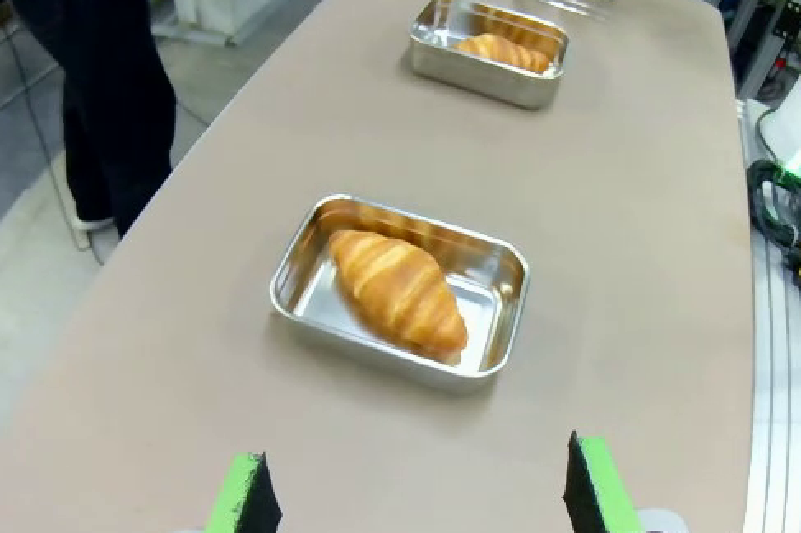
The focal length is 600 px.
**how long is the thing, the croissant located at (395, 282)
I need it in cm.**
close to 12.9 cm

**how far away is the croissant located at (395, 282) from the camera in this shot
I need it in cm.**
Depth: 46.7 cm.

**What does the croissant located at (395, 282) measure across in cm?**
Just about 7.2 cm.

